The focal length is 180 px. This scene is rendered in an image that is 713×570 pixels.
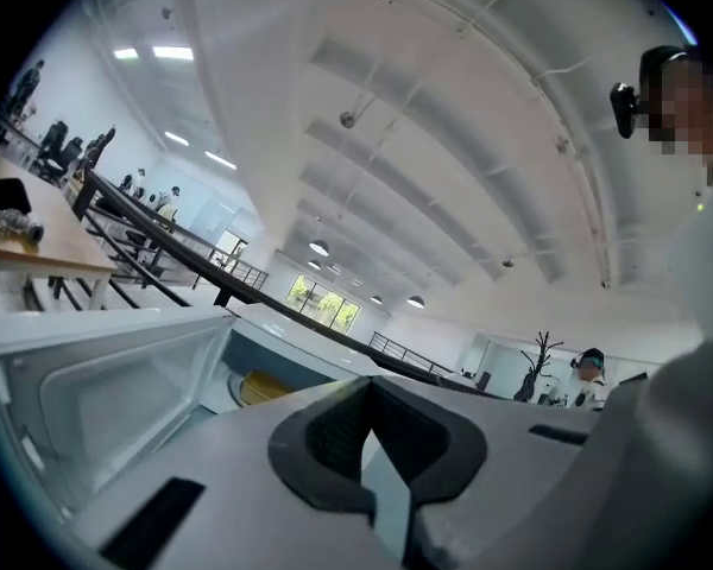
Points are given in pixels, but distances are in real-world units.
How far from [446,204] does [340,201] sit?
2762 mm

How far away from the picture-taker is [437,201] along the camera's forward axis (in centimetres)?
328.1

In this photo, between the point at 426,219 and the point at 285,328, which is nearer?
the point at 285,328

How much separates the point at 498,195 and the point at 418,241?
278.7cm

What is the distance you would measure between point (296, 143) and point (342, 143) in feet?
3.52

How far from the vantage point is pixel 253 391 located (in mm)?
367

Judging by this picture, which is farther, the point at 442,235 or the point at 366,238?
the point at 366,238

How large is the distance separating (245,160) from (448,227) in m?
4.21

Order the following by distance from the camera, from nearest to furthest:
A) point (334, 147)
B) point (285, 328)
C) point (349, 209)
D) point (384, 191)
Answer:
1. point (285, 328)
2. point (334, 147)
3. point (384, 191)
4. point (349, 209)

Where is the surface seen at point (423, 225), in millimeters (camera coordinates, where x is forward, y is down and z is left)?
(4144, -1498, -1646)

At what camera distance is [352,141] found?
2.96m

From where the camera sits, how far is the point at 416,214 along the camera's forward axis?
12.903 feet

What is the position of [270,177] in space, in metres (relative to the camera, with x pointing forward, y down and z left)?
(3.371, -2.314, 1.871)

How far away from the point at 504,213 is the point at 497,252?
1518 mm

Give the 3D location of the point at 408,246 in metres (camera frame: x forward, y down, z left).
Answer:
(5.052, -1.139, -1.502)

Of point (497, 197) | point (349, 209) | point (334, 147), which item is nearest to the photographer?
point (497, 197)

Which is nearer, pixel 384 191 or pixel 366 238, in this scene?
pixel 384 191

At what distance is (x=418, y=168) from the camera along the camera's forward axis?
2.81 metres

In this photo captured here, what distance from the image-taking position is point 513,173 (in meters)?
1.80

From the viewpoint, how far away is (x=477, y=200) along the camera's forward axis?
2672mm

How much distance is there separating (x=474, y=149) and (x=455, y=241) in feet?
7.33

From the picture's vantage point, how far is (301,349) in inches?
13.88

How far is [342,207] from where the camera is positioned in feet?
15.74
